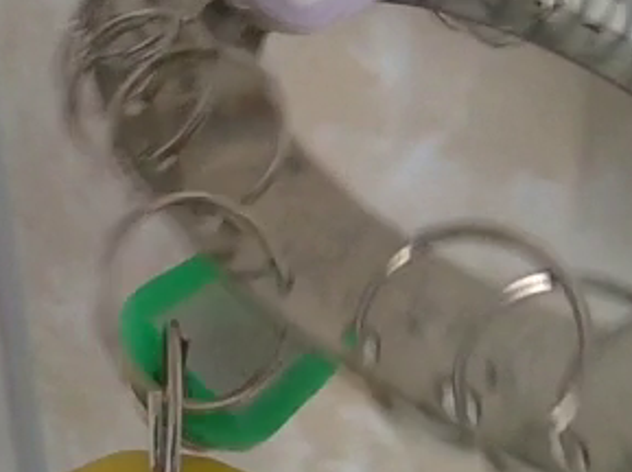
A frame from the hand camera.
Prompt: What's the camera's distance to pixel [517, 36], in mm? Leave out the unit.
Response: 207

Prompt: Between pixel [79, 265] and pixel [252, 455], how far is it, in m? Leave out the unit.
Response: 0.098

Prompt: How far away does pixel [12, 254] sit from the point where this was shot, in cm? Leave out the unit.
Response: 35.7

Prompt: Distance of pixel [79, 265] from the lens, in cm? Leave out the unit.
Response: 33.2

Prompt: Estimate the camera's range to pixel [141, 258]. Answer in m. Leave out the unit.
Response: 0.311

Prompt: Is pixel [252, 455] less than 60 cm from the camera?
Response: yep

